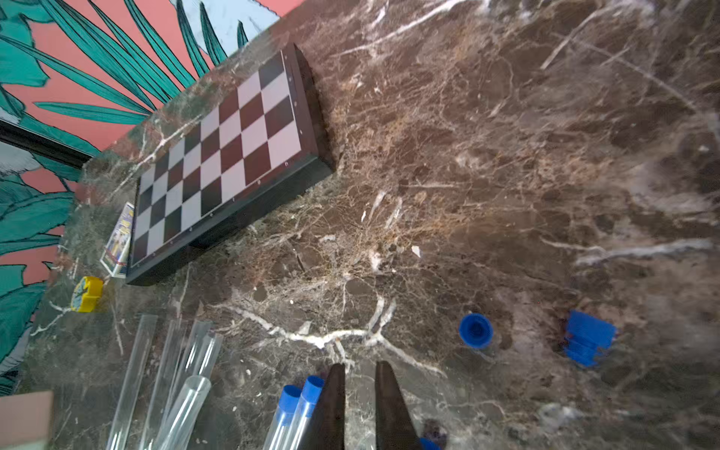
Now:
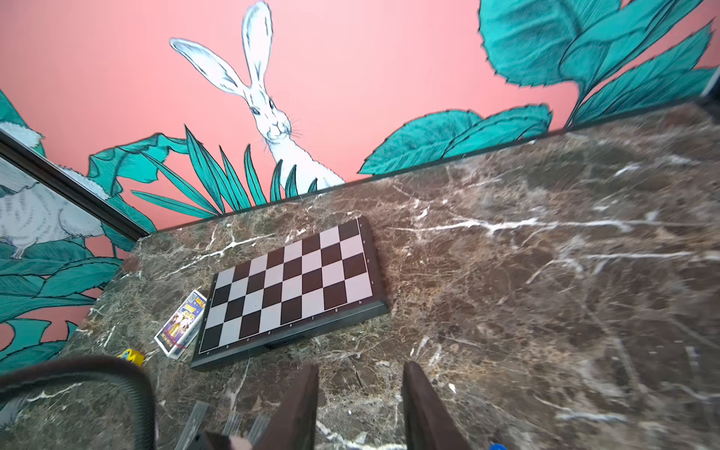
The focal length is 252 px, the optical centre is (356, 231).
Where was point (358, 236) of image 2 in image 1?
[283, 75]
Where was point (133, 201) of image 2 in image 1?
[49, 119]
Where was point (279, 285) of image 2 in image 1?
[198, 170]
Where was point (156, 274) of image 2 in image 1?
[101, 197]
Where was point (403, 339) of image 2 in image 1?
[352, 203]
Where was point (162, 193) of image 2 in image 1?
[70, 98]
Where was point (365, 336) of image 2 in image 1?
[306, 210]
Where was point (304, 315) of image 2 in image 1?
[224, 199]
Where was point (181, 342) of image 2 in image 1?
[122, 260]
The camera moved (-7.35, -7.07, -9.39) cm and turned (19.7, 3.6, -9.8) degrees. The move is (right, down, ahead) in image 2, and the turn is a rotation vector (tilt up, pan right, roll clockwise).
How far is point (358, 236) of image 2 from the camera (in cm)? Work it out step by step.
Match in image 1: (283, 75)
Lens distortion: small, but non-square pixels can throw off triangulation
Depth by eye ≈ 37.3 cm
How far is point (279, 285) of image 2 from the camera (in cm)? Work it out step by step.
Match in image 1: (198, 170)
Lens distortion: small
Without the rotation = (198, 170) rotated by (-19.7, -3.6, 9.8) degrees = (188, 230)
Shift in x = 188 − 279 = -91 px
Pixels from centre = 188 − 356 = -168 px
Depth = (focal length × move right − pixels from centre × move ahead) / shift = (252 × (-7.35) − (-168) × (-9.39)) / (-91) = (-1852.2 − 1577.52) / (-91) = -3429.72 / (-91) = 37.7 cm
